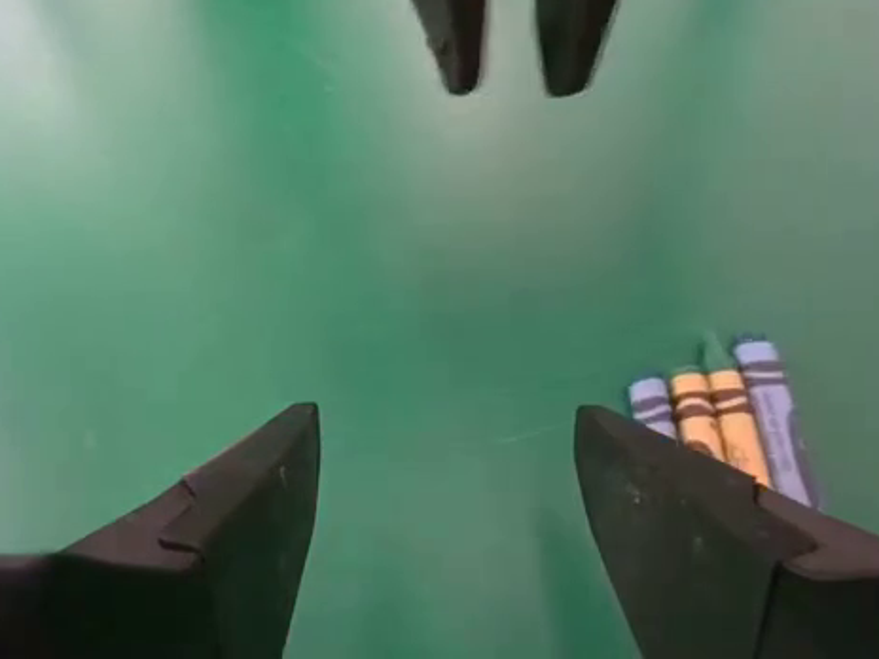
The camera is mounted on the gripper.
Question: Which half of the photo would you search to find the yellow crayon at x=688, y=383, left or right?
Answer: right

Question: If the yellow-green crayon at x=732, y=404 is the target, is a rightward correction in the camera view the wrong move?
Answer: no

